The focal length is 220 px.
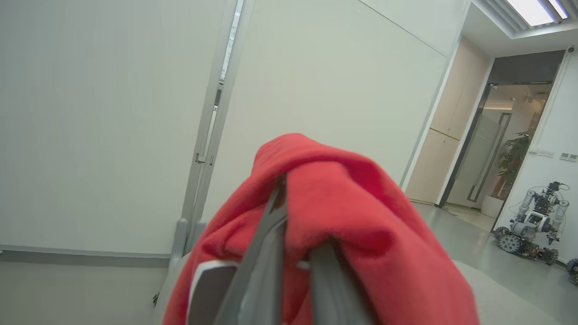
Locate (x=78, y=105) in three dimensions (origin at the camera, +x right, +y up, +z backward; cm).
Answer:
(-64.6, 17.4, -64.6)

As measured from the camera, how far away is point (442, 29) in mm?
1049

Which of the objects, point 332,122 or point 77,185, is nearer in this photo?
point 77,185

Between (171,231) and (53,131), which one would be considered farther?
(171,231)

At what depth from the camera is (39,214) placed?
26.65 inches

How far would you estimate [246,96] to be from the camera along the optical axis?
82.1 centimetres

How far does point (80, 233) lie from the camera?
2.414 feet

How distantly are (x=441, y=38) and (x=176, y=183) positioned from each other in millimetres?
1378

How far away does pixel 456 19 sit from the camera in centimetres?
106.2

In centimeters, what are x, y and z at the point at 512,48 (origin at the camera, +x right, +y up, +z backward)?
(329.0, 168.5, -309.4)

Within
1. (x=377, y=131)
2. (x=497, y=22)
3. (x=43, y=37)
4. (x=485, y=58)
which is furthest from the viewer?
(x=485, y=58)

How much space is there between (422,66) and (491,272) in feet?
6.618

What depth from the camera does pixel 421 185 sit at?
363.9 cm

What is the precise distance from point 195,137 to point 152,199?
275mm

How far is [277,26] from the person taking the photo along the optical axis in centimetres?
79.2

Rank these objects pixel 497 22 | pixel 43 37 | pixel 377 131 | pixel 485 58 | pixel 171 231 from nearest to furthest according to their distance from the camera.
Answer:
pixel 43 37
pixel 171 231
pixel 377 131
pixel 497 22
pixel 485 58

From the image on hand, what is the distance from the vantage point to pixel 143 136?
2.410ft

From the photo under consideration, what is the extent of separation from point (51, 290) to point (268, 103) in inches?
36.21

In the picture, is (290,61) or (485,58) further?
(485,58)

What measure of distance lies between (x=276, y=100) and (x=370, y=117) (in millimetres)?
462

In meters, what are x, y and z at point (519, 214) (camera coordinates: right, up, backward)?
(2.867, -0.641, -2.641)

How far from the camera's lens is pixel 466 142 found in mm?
3705

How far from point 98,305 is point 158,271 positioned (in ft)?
0.685
